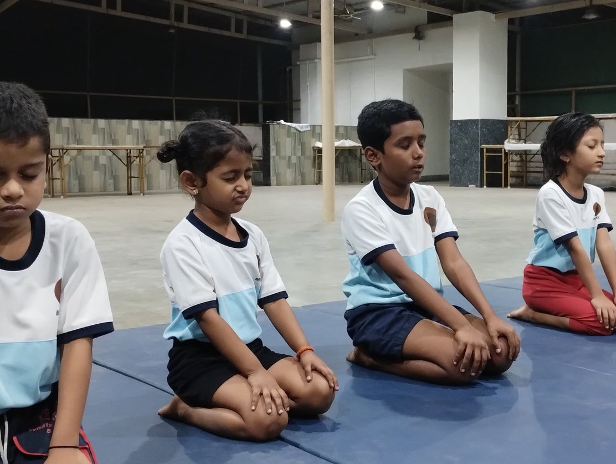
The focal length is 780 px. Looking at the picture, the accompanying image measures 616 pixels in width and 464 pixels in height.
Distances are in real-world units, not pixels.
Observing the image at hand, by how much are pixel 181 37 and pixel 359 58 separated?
4093 mm

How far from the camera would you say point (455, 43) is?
15.7m

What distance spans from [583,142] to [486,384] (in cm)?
111

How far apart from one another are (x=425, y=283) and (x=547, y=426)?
565 mm

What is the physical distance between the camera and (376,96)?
18.4 meters

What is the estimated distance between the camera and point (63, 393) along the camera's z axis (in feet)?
4.89

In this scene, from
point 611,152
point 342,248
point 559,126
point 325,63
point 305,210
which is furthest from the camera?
point 611,152

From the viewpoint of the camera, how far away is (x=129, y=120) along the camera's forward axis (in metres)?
15.4

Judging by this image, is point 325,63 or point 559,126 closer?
point 559,126

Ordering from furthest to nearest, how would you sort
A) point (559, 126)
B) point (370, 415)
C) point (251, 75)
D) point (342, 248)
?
1. point (251, 75)
2. point (342, 248)
3. point (559, 126)
4. point (370, 415)

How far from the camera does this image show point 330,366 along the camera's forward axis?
255 centimetres

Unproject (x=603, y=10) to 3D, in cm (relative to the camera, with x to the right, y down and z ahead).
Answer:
(598, -448, 1537)

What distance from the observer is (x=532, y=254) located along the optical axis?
3.21 metres

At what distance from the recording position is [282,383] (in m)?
1.99

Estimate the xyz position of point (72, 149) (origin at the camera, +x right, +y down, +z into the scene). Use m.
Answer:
(-3.99, -1.41, 13.86)

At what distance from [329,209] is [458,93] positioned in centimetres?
855

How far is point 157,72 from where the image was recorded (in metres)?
17.2

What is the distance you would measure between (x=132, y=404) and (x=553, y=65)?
15.8 metres

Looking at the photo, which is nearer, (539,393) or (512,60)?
(539,393)

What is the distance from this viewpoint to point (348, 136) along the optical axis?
695 inches

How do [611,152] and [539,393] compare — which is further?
[611,152]

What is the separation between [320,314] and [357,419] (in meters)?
1.37

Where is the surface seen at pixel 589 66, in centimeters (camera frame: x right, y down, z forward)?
(580, -343, 1571)
